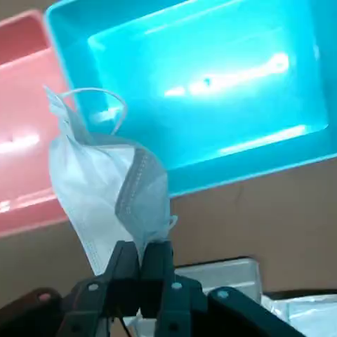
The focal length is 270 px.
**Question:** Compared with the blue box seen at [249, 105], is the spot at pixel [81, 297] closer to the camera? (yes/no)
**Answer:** Yes.

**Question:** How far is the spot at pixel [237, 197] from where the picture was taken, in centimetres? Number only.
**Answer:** 42.5

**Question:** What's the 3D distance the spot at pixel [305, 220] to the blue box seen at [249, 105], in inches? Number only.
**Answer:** 7.9

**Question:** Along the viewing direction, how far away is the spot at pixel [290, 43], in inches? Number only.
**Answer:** 14.6

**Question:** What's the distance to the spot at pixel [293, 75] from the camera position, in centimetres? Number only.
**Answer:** 37.9

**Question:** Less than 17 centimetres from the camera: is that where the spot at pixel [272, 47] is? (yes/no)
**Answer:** No.

